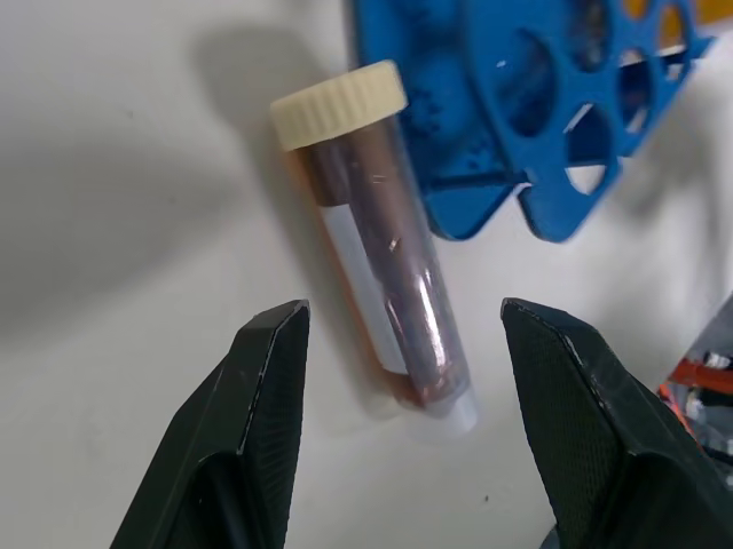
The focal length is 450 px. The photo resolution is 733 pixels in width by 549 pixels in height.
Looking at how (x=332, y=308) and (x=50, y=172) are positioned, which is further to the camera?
(x=332, y=308)

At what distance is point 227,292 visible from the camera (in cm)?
12.6

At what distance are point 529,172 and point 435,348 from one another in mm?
60

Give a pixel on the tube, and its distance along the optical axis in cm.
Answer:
(378, 275), 13.2 cm

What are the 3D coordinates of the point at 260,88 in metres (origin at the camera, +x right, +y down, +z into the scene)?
(-0.029, -0.052, 0.125)

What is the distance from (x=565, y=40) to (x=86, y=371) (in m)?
0.16

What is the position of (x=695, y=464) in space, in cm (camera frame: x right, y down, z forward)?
(4.2, 2.4, 5.7)

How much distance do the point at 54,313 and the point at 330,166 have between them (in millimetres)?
74

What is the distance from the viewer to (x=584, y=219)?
15.0cm

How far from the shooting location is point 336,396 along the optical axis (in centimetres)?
15.3

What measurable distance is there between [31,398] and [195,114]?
78 millimetres

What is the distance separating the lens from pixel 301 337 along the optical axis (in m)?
0.10

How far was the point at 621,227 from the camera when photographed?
26.1cm

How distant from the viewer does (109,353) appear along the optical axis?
11.0 centimetres

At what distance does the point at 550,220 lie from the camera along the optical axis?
13.9cm

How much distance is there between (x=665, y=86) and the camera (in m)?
0.17

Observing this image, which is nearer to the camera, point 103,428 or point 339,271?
point 103,428
